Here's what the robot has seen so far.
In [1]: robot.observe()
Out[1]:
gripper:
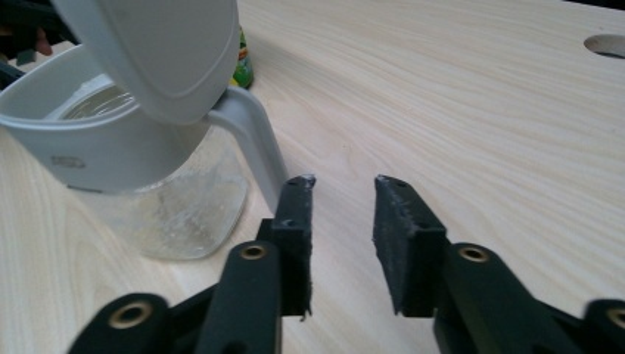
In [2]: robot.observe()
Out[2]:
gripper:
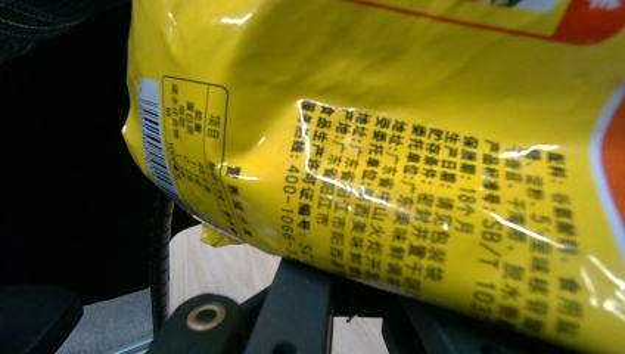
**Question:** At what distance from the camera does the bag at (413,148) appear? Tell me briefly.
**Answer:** About 2.4 inches.

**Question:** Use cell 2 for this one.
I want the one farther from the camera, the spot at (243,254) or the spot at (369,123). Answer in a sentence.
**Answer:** That would be the spot at (243,254).

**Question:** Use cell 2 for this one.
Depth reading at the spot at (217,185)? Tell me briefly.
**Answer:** Around 2.7 inches.

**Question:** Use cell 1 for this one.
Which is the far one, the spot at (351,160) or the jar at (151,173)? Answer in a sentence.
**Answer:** The spot at (351,160) is further.

